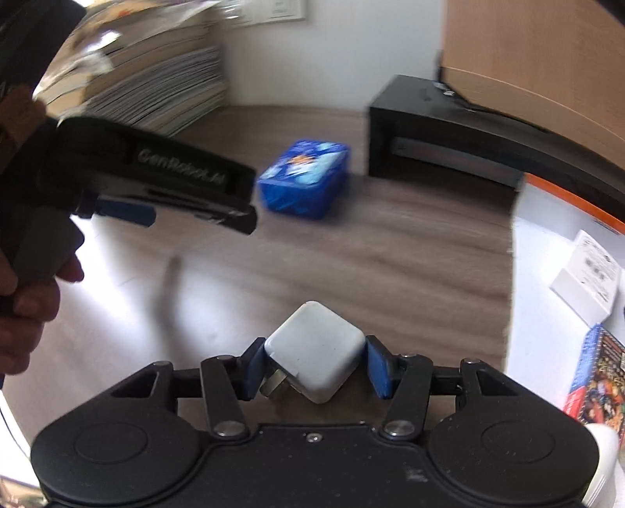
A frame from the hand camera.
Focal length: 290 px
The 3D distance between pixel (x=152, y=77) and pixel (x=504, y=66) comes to 46.7 cm.
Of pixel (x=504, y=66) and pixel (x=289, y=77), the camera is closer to pixel (x=504, y=66).
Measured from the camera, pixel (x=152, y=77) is 31.6 cm away.
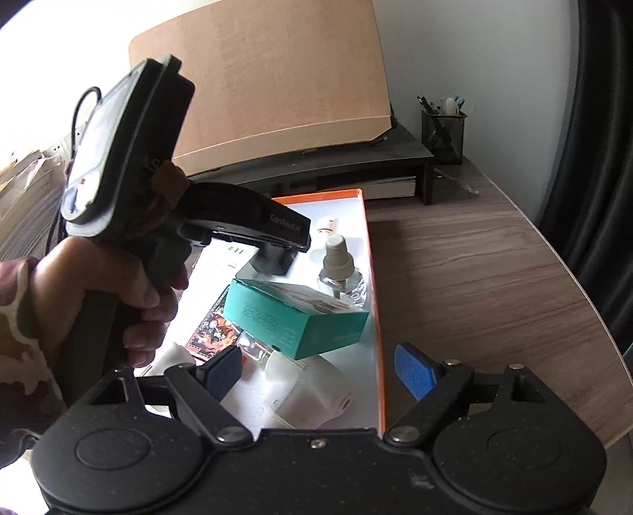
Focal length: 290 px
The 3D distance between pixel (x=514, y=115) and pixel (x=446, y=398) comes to 69.3 cm.
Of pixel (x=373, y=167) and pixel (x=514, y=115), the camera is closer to pixel (x=373, y=167).
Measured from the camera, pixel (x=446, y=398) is 6.9 cm away.
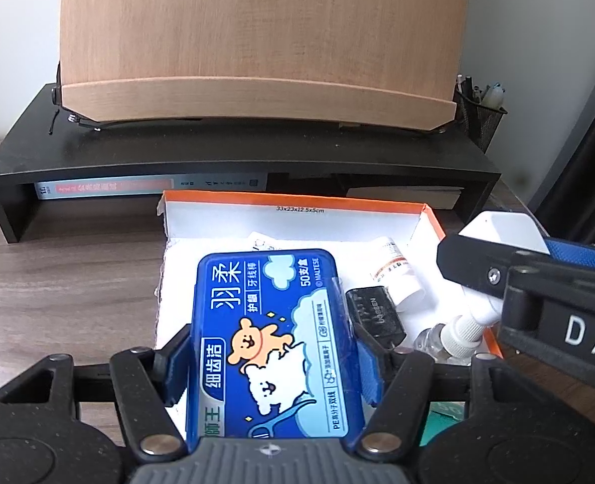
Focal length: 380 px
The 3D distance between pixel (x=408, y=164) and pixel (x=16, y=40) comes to 47.1 cm.
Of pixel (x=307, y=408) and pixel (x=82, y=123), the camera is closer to pixel (x=307, y=408).
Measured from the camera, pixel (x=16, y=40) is 30.7 cm away.
